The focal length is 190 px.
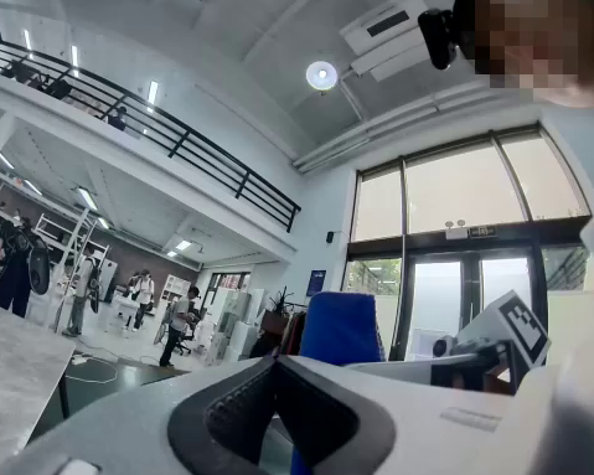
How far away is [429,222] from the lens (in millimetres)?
2528

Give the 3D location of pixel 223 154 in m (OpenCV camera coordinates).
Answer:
(-1.272, -1.523, 3.135)

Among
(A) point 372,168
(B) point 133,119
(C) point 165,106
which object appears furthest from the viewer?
(A) point 372,168

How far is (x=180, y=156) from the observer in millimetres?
2557

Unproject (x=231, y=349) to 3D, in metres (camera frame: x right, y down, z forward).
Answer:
(-1.141, 1.949, 2.793)

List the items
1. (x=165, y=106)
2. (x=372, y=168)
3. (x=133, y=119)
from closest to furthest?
1. (x=133, y=119)
2. (x=165, y=106)
3. (x=372, y=168)

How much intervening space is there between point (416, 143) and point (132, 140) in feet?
14.742

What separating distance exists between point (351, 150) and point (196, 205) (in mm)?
3125

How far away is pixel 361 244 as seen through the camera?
3036mm

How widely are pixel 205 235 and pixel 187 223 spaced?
73.8cm

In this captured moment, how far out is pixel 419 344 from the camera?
1.814 m

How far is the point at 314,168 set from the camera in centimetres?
444.8

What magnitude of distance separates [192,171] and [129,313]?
3.938m

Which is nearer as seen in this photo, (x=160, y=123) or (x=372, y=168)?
(x=160, y=123)

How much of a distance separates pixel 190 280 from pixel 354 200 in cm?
558.9

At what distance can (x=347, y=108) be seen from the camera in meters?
3.577

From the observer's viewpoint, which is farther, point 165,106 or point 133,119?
point 165,106

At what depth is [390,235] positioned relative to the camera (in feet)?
9.413

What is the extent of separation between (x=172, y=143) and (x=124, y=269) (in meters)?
5.261

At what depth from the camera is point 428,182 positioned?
2.837 m

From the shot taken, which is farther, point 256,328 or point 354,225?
point 354,225

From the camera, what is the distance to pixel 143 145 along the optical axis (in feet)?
6.494

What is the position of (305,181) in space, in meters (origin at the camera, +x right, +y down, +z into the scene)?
(0.229, -1.424, 4.769)
